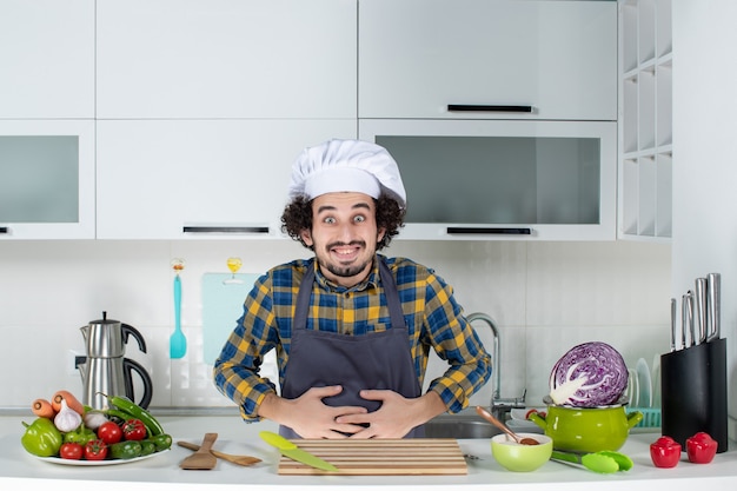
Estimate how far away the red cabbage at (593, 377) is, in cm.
168.0
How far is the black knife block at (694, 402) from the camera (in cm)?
183.0
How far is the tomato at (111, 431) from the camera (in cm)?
160.7
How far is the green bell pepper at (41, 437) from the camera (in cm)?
159.0
